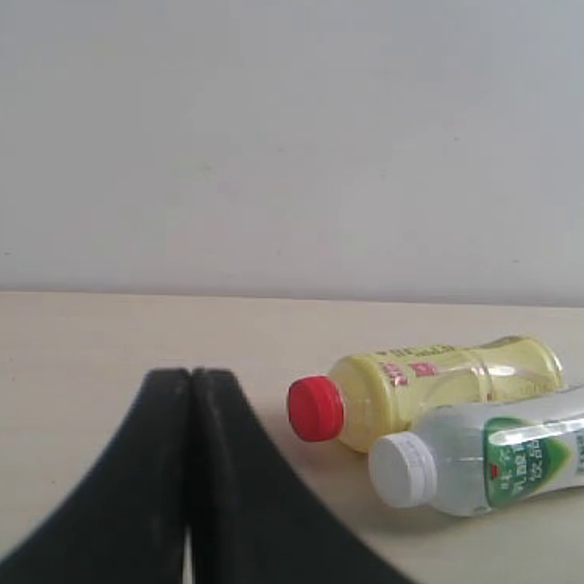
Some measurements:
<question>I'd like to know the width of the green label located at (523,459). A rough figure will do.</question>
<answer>To grasp the green label located at (523,459), the gripper must open about 41 mm.</answer>
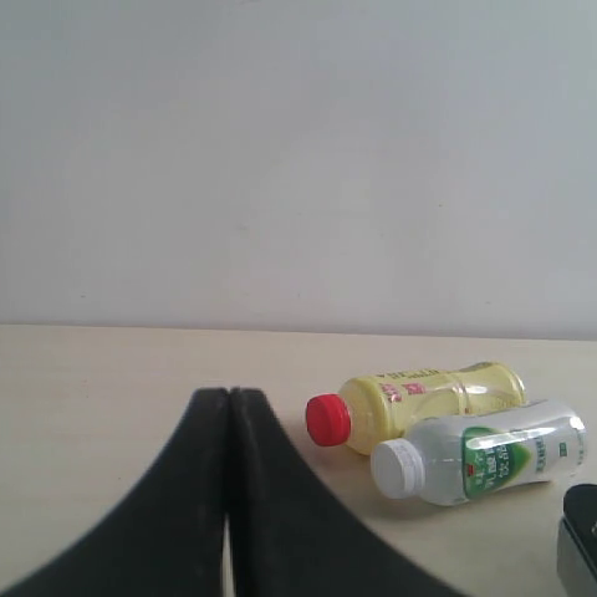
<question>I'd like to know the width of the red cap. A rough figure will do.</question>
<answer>To grasp the red cap, the gripper must open about 37 mm.</answer>
